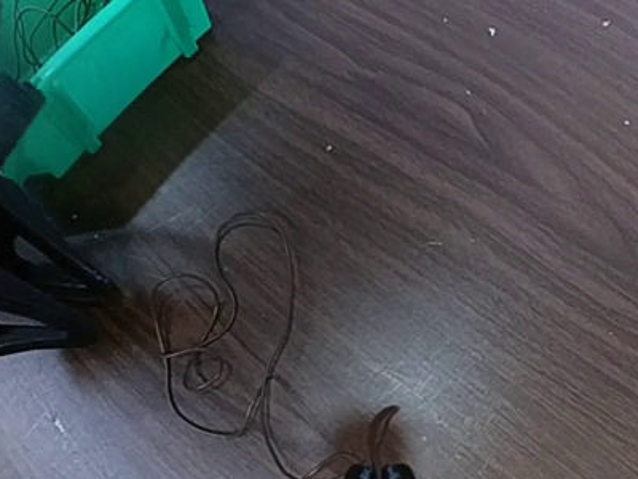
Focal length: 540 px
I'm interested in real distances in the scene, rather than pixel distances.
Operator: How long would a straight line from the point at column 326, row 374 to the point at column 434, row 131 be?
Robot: 6 inches.
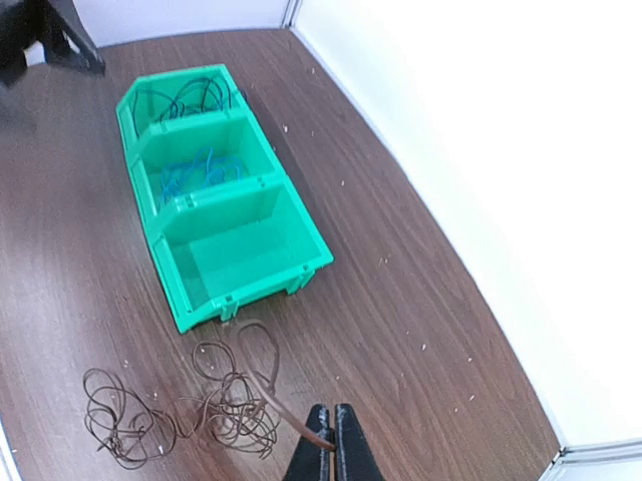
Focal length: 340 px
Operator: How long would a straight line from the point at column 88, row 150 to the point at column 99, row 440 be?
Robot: 16 inches.
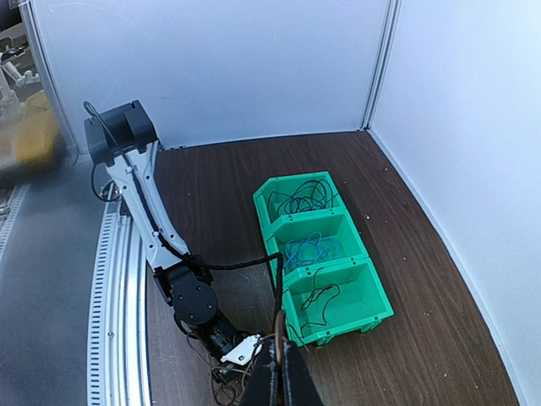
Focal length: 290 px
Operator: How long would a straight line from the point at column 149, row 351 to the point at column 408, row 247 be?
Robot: 24 inches.
